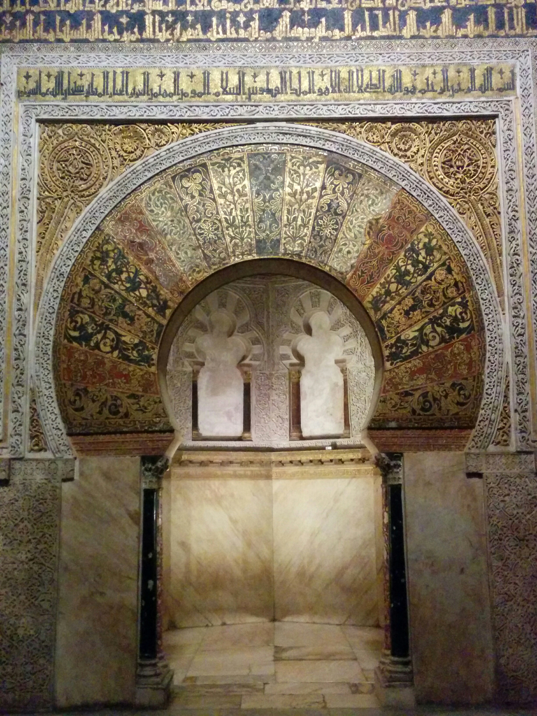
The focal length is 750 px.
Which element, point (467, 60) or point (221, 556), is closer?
point (467, 60)

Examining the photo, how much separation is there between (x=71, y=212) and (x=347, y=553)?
12.6ft

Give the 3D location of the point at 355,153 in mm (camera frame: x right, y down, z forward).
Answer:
(558, -1313, 4820)

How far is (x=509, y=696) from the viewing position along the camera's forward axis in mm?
4336

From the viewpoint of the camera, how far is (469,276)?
4703 millimetres

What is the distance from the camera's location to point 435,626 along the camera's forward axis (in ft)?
14.4

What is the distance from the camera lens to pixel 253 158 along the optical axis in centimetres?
484

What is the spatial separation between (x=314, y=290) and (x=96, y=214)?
2.85 metres

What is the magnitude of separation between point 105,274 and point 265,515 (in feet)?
10.4

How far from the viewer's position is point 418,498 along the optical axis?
14.9 ft

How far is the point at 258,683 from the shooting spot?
4.92 metres

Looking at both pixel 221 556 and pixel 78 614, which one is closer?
pixel 78 614

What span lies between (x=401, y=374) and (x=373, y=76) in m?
1.96

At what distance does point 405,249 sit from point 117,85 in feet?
7.03

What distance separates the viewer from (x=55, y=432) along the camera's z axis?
4.56 m

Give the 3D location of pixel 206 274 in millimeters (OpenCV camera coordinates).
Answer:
(-392, -528, 4734)

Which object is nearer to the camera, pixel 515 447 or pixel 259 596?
pixel 515 447

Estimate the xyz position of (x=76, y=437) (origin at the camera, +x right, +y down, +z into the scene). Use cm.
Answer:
(-117, 48, 457)

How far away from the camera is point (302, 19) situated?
4934 mm

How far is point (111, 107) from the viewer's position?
4.84 m

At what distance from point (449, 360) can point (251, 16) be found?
8.47ft
